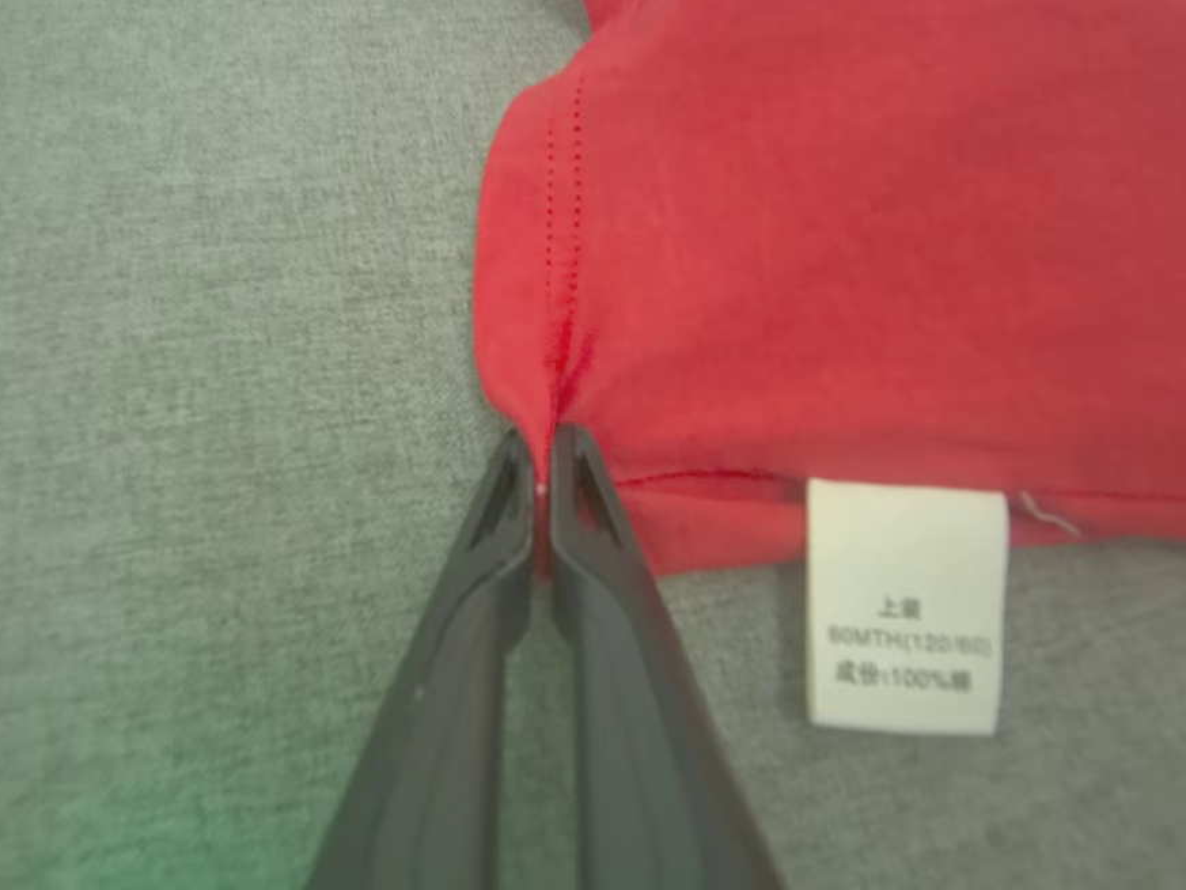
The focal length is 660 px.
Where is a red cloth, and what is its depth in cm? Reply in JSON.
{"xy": [942, 201], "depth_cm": 10.6}
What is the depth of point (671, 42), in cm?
11.7
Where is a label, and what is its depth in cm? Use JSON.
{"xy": [905, 541], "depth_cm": 8.9}
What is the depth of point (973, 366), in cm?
10.1
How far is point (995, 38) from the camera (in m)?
0.109
